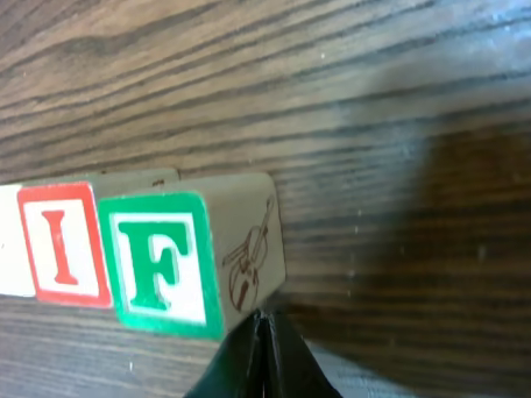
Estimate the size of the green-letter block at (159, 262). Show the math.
Actual size ≈ 2.9 cm
Edges: (150, 193), (170, 332)
Size in the image = √((170 - 150)² + (332 - 193)²) = 140 px
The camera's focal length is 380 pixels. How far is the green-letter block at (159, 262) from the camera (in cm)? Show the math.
Distance = focal length · actual size / size in the image = 380 · 2.9 / 140 = 7.9 cm
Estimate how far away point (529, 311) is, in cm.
7.5
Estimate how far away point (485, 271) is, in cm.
7.7
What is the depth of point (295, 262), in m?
0.097
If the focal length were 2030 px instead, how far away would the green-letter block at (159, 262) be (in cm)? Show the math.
Distance = focal length · actual size / size in the image = 2030 · 2.9 / 140 = 42.0 cm
